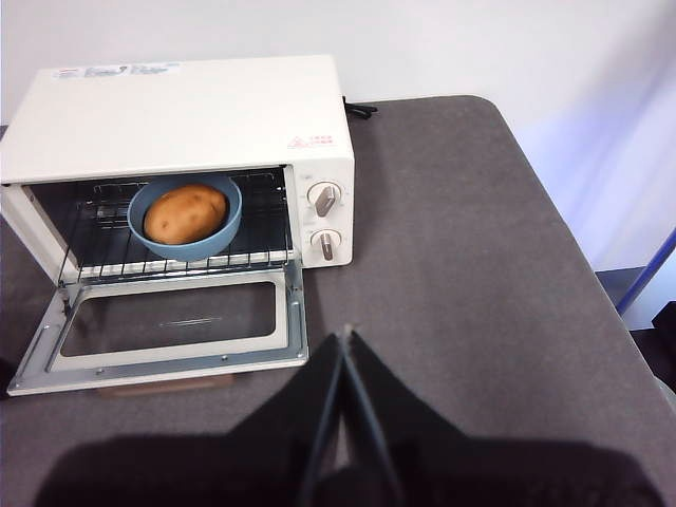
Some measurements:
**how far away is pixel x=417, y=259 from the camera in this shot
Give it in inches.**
The camera is 26.0 in from pixel x=417, y=259.

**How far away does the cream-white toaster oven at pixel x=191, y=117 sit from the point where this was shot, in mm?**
About 515 mm from the camera.

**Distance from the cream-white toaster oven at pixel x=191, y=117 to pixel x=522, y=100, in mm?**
699 mm

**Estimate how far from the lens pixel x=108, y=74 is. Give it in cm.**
I'd estimate 56.6 cm.

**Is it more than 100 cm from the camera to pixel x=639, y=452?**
no

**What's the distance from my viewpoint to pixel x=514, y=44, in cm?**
Estimated at 85.2 cm.

